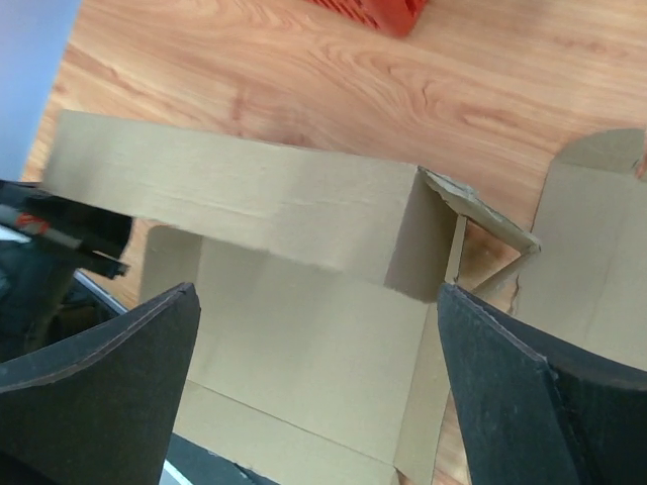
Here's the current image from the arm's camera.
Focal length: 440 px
To place the paper box @ [313, 236] at the cardboard @ [635, 283], the robot would have to move it horizontally to the right in the image.
Pushing the paper box @ [313, 236] to the cardboard @ [635, 283] moves it, in depth from the camera, farther
